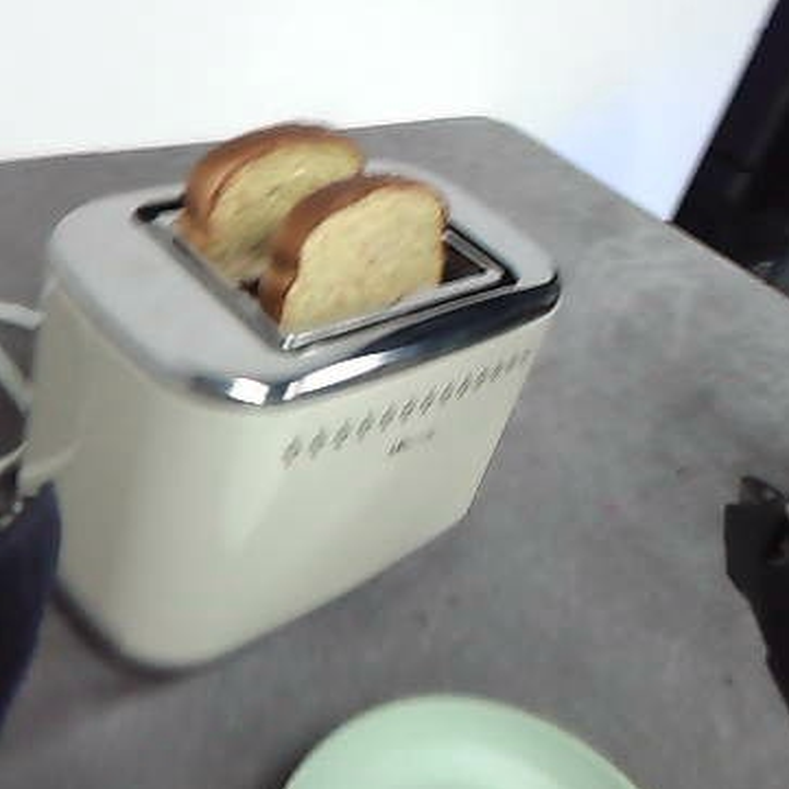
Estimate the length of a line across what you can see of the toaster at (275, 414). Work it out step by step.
True size: about 25.1 cm
Edges: (26, 443), (521, 386)
Apparent size = sqrt((521 - 26)^2 + (443 - 386)^2) = 498 px
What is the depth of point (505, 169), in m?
1.149
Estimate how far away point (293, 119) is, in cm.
106.6
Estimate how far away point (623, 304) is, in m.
0.934
